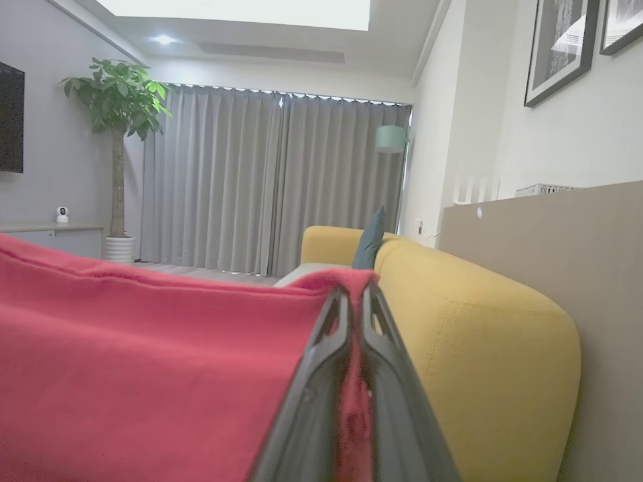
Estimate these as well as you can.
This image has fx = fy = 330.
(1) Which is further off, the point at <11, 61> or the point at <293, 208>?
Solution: The point at <293, 208>
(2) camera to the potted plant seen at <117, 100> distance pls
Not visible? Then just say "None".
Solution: Approx. 3.19 meters
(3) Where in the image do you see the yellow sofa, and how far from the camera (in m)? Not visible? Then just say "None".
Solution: <479, 334>, 0.54 meters
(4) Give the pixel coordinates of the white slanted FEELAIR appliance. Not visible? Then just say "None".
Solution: None
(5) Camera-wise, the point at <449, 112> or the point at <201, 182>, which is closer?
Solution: The point at <449, 112>
